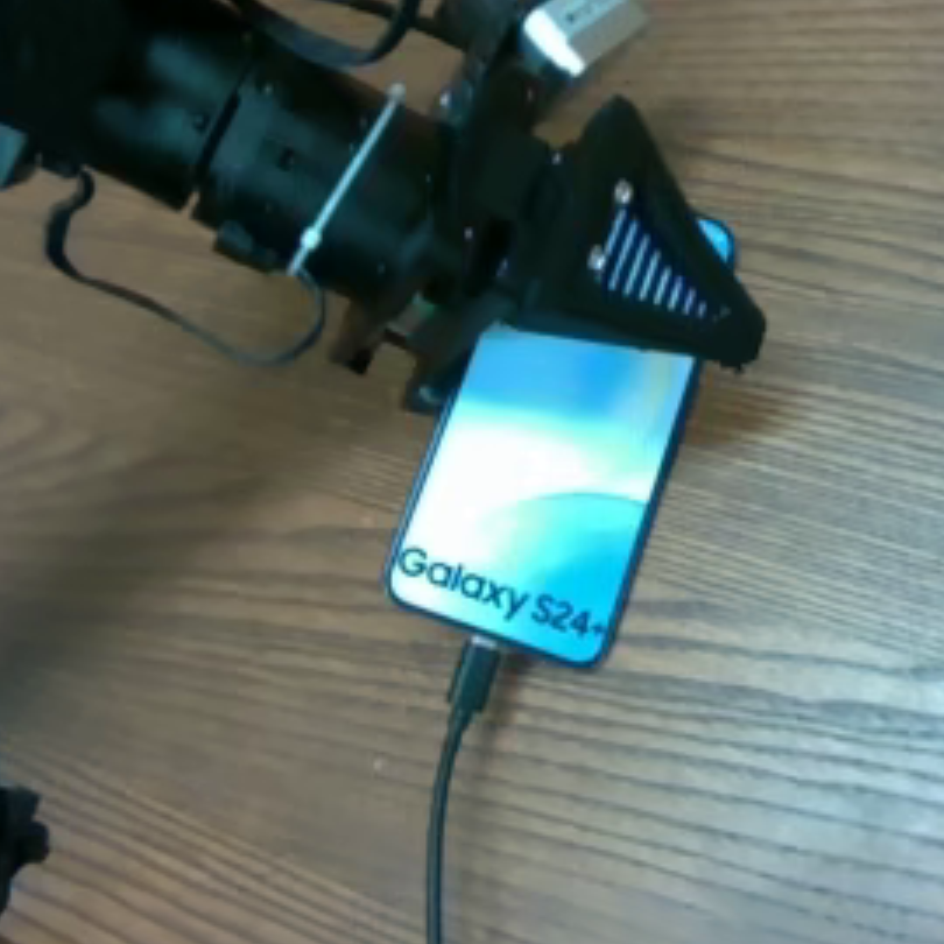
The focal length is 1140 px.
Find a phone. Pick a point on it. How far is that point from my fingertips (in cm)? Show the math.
Where the fingertips would meet: pixel (561, 814), depth ≈ 9.5 cm
Phone: pixel (540, 491), depth ≈ 36.7 cm
Ahead = object depth - fingertip depth = 36.7 - 9.5 = 27.2 cm
Right of the fingertips ≈ -0.8 cm
Down from the fingertips ≈ -0.5 cm
Total distance = √(ahead² + right² + down²) = √(27.2² + (-0.8)² + (-0.5)²) = 27.2 cm
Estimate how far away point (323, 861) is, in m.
0.374
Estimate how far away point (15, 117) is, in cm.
25.8
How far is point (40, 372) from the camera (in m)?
0.489
